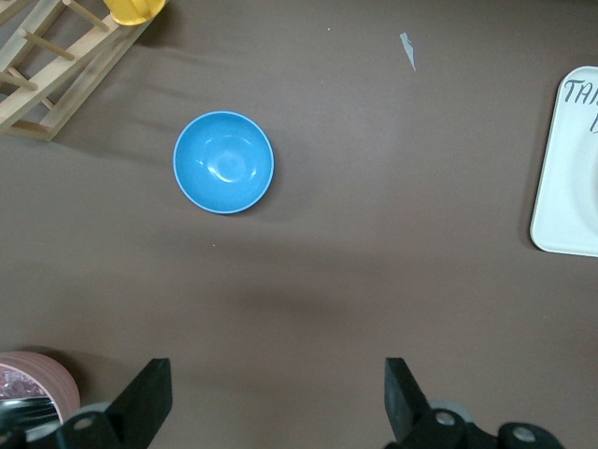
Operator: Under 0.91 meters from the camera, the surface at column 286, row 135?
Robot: Yes
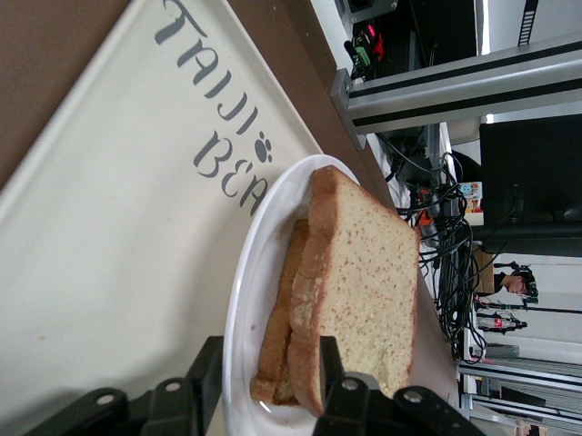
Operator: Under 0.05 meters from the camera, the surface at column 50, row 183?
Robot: No
